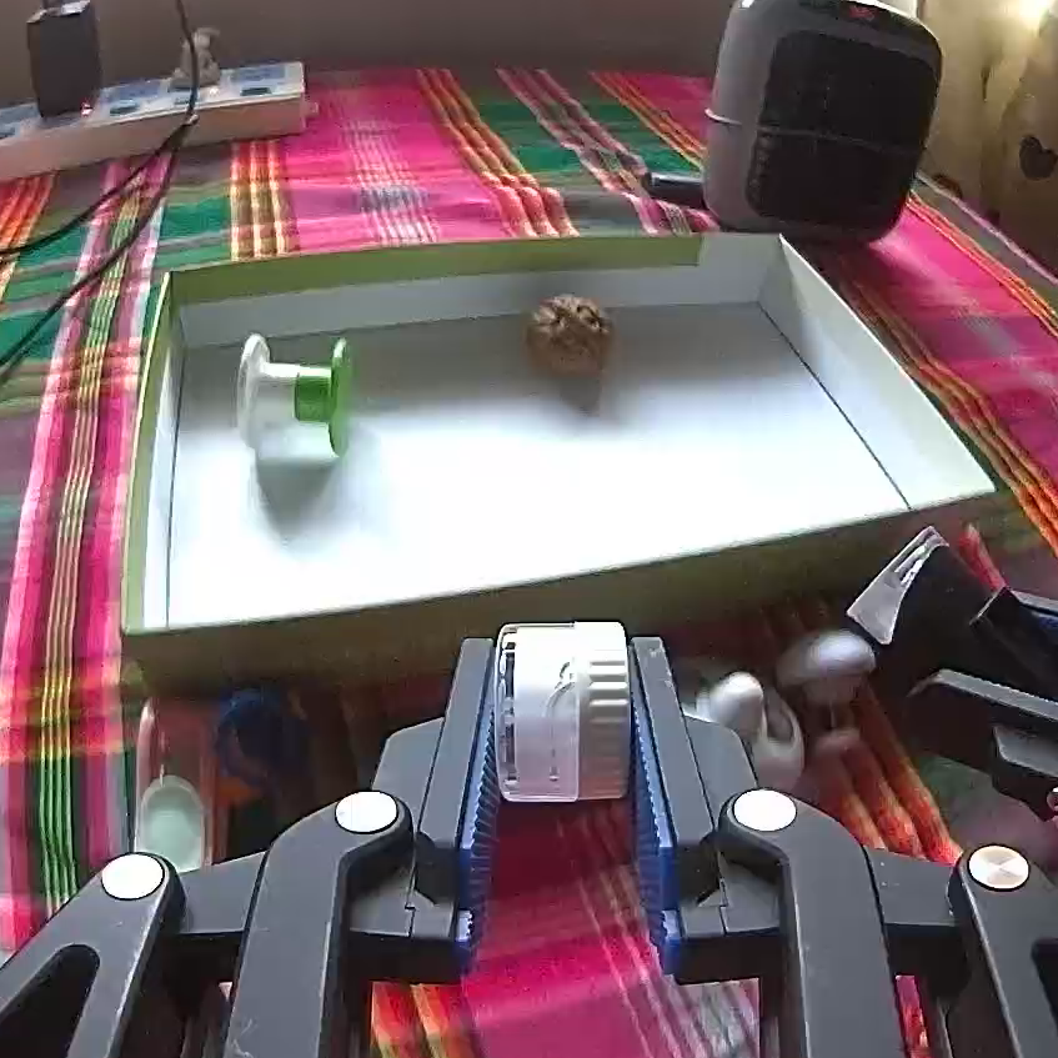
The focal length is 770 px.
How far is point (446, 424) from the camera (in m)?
0.248
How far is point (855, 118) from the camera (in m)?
0.327
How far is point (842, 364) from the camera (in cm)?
27.6
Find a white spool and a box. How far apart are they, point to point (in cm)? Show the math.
White spool: at (563, 727), depth ≈ 9.9 cm
Box: at (436, 606), depth ≈ 16.2 cm
Offset across the image ≈ 2.7 cm
Depth offset = 16.2 − 9.9 = 6.3 cm
Distance = √(offset across the image² + depth offset²) = √(2.7² + 6.3²) = 6.9 cm
